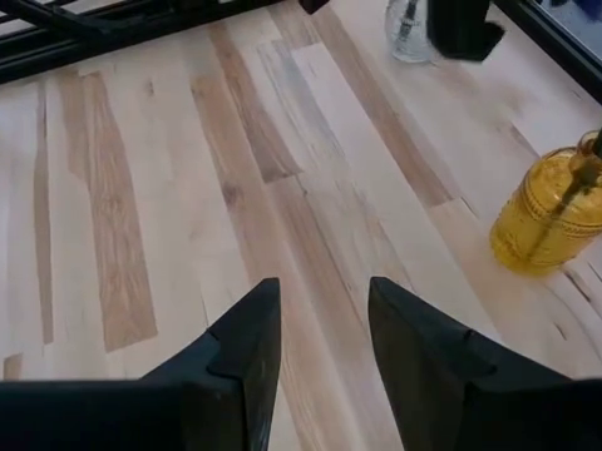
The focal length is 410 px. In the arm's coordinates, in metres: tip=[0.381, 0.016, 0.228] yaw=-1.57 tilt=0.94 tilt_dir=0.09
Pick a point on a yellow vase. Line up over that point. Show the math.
Yellow vase: at (572, 196)
Spot straight below the gripper: (339, 417)
Error right in the image ~ 0.155 m
Error up in the image ~ 0.110 m
Image right, in the arm's axes = (cos(yaw), sin(yaw)) = (cos(-1.57), sin(-1.57)) = (0.001, -1.000)
Image up, in the arm's axes = (-sin(yaw), cos(yaw)) = (1.000, 0.001)
Move = error right * image right + error up * image up = 0.155 * (0.001, -1.000) + 0.110 * (1.000, 0.001) = (0.110, -0.155) m
Goal = tip + move = (0.381, 0.016) + (0.110, -0.155) = (0.491, -0.139) m
Length of the move = sqrt(0.110**2 + (-0.155)**2) = 0.190 m
Lined up to begin with (within 0.02 m)? 0.190 >= 0.02, so no
